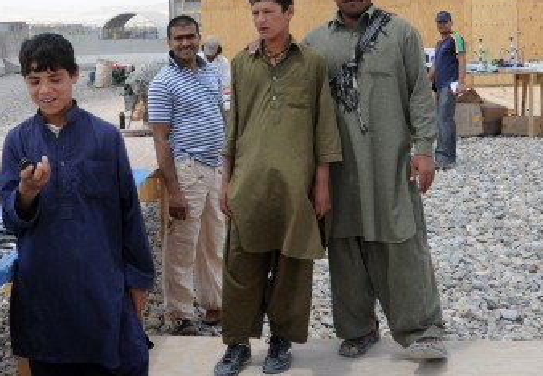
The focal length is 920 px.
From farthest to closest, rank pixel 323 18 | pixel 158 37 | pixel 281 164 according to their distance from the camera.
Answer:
pixel 158 37, pixel 323 18, pixel 281 164

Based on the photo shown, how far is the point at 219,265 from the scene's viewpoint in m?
5.83

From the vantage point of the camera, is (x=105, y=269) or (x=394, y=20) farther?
(x=394, y=20)

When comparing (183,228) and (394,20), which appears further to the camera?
(183,228)

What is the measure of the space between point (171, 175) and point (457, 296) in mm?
2432

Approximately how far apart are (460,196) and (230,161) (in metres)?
6.14

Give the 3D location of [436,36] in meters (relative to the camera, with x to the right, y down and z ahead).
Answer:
(3.54, -3.28, 20.13)

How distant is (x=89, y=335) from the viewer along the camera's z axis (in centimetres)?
309

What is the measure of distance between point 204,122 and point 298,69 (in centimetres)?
137

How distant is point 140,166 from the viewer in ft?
23.4

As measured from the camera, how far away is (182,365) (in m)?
4.48

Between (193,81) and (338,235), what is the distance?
1544 millimetres

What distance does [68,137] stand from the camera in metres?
3.10

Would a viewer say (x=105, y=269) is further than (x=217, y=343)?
No

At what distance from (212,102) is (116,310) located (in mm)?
2489

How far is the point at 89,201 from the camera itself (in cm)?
310

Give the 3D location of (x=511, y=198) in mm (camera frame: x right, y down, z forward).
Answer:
(2510, 107, 9855)

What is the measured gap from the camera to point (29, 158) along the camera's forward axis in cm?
311

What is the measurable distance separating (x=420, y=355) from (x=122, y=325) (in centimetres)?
167

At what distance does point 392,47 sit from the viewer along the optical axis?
416 centimetres

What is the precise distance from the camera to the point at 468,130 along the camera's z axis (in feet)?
48.2

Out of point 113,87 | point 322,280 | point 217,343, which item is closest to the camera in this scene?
point 217,343

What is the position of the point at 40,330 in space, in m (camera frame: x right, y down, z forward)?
(-0.78, 0.48, 3.12)
